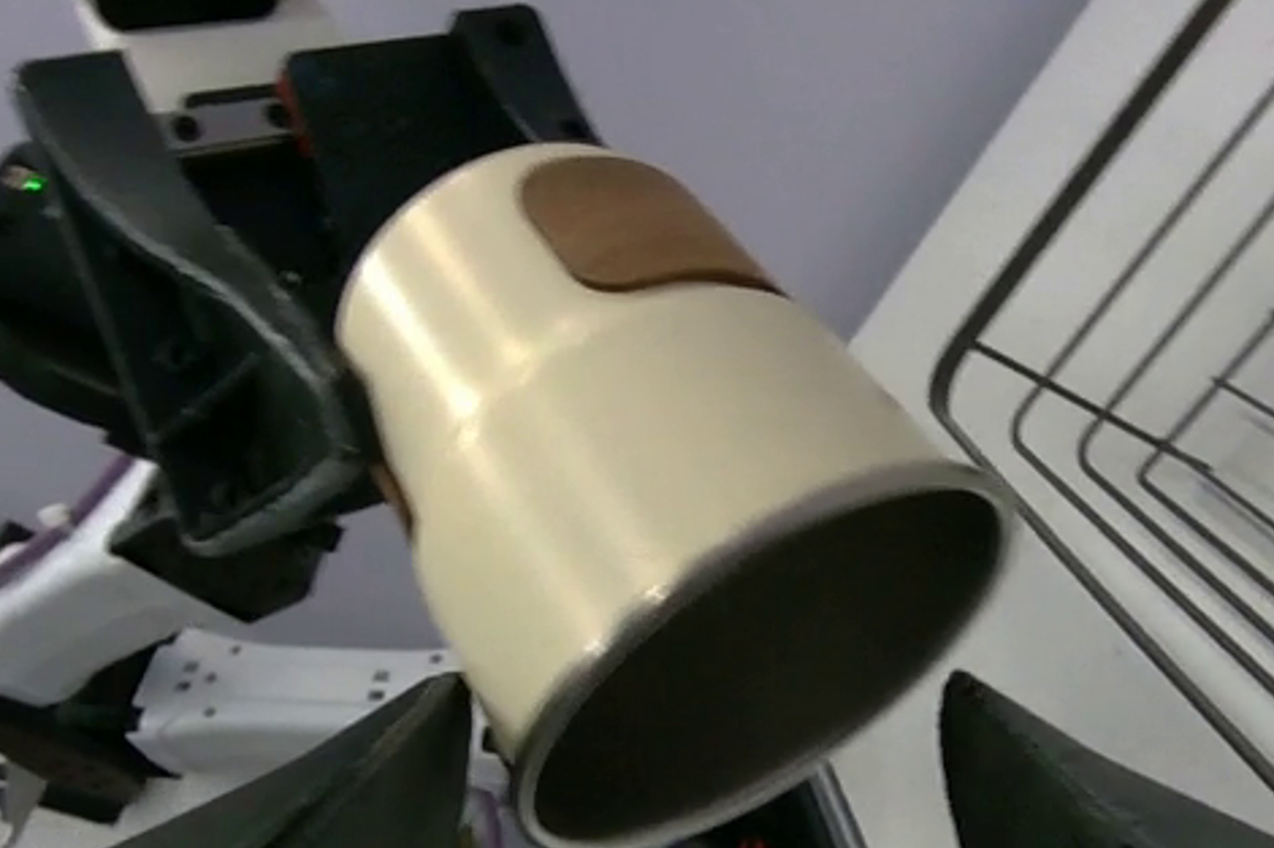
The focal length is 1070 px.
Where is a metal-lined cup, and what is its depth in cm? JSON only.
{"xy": [697, 545], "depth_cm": 11.5}
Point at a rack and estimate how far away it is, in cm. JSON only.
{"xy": [1269, 410], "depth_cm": 39.1}
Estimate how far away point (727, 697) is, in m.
0.166
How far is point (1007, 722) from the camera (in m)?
0.118
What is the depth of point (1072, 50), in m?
0.625
